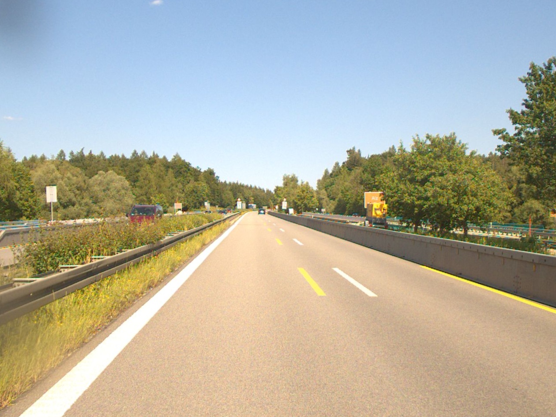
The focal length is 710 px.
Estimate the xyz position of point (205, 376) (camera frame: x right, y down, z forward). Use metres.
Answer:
(-0.66, 1.47, 6.53)

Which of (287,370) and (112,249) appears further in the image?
(112,249)

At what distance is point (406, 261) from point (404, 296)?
829cm

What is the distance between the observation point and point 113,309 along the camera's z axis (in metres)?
10.1

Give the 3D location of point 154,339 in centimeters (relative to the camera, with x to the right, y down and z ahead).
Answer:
(-146, 147, 838)

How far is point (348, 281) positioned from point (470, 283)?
8.17ft

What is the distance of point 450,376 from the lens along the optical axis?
6613 mm

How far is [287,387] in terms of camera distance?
20.4 feet

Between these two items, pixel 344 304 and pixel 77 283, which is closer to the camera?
pixel 77 283

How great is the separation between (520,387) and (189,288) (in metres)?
8.36

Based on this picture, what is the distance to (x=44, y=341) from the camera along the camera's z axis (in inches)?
273

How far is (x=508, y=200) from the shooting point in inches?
1723

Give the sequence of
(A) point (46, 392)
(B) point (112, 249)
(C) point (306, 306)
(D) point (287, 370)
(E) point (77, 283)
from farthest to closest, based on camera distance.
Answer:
(B) point (112, 249)
(C) point (306, 306)
(E) point (77, 283)
(D) point (287, 370)
(A) point (46, 392)

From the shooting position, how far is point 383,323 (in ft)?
31.3

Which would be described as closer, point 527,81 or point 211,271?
point 211,271

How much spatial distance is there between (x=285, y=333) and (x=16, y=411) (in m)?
3.94

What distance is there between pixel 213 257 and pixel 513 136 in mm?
13967

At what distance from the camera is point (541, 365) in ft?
23.5

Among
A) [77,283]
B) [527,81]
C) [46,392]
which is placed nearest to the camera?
[46,392]

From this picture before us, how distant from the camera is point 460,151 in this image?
150 ft

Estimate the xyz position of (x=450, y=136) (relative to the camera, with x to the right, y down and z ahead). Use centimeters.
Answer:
(1099, -438, 4553)

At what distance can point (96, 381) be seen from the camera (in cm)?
634

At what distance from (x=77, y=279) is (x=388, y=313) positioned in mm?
4434
